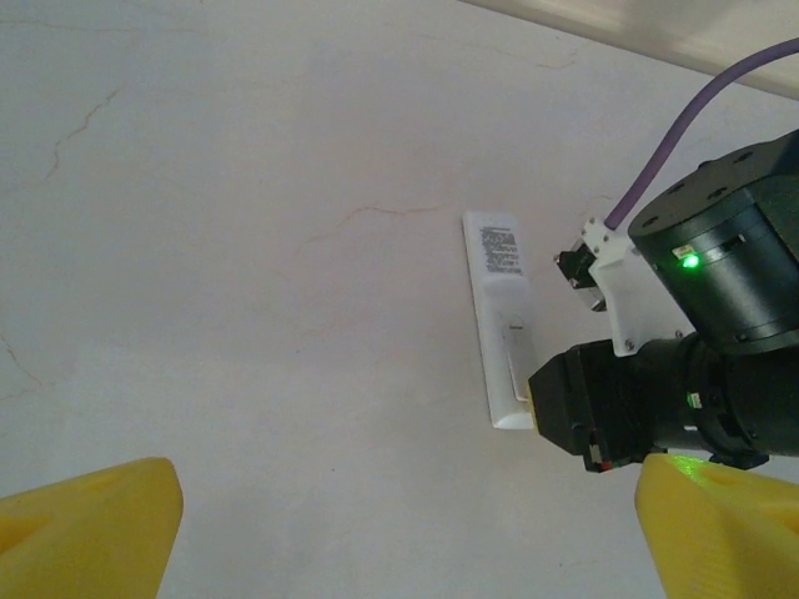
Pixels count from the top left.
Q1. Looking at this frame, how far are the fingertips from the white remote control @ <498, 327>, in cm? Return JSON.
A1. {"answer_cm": 29.7}

